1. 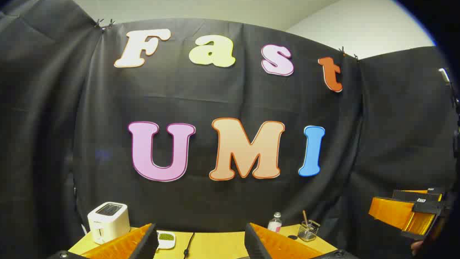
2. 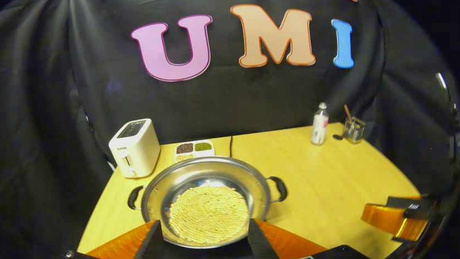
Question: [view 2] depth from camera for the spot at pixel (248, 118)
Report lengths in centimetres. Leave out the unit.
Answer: 77.6

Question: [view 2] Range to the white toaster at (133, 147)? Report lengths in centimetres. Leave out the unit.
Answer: 50.5

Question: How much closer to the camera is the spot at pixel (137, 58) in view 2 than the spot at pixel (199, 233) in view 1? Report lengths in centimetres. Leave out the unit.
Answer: 13.7

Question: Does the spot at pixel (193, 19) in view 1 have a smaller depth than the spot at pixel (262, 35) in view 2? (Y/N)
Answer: N.

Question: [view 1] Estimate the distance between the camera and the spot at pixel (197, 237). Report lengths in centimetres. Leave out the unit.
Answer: 68.6

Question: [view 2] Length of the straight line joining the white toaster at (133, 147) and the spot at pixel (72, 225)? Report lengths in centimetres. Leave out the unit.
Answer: 52.4

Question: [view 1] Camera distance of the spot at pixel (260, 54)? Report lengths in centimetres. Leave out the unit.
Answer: 90.4

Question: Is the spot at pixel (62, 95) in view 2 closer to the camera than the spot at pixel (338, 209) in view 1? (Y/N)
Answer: Y.

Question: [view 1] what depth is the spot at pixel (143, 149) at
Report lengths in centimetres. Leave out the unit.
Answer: 72.3

